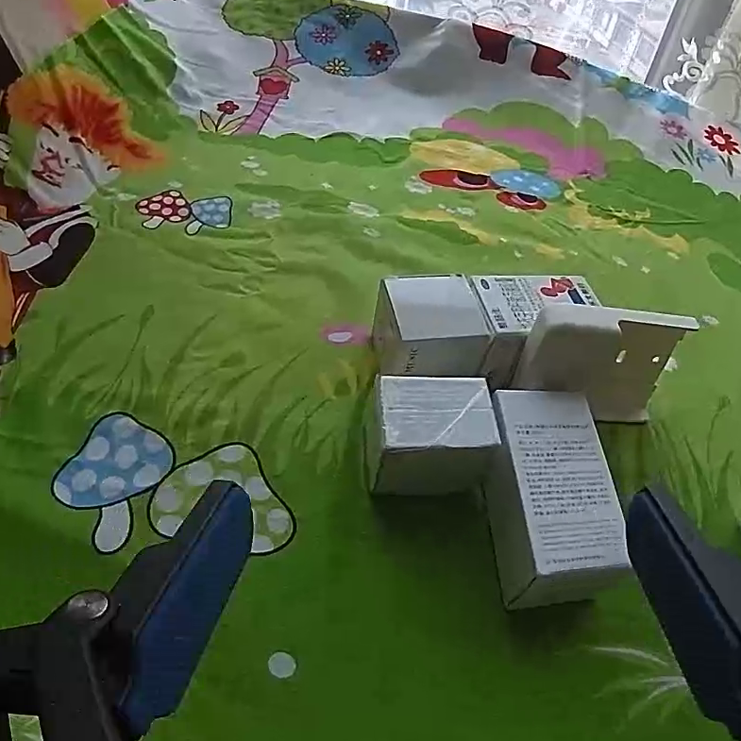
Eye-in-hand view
<question>Which side should I shove the green cartoon cloth at pixel column 198, row 182 from, right or left, so it slides out of the frame across the closer side edge?
[A] right
[B] left</question>
<answer>[A]</answer>
<question>Which of the image's two halves, left or right, should you print if you want the part of the green cartoon cloth at pixel column 198, row 182 out of the print?
[A] left
[B] right</question>
<answer>[B]</answer>
